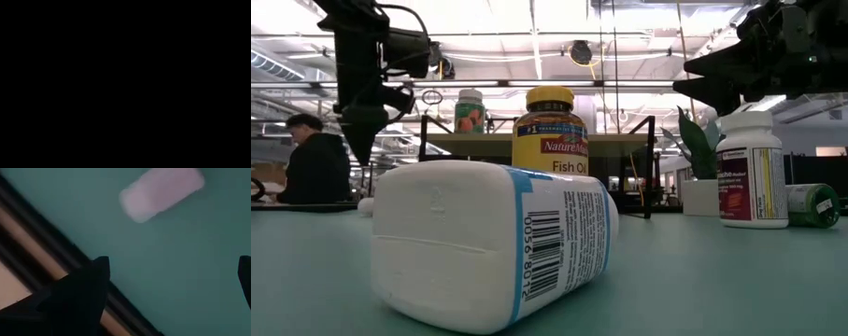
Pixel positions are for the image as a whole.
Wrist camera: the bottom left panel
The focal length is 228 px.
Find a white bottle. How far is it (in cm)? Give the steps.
Location: (163, 183)
Opposite edges: (148, 169), (171, 206)
Size in the image = √((171 - 148)² + (206 - 169)²) = 44 px
Actual size ≈ 3.7 cm
Distance = focal length · actual size / size in the image = 228 · 3.7 / 44 = 19.2 cm
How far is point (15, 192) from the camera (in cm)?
24.6
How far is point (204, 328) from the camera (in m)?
0.212
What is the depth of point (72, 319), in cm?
7.1
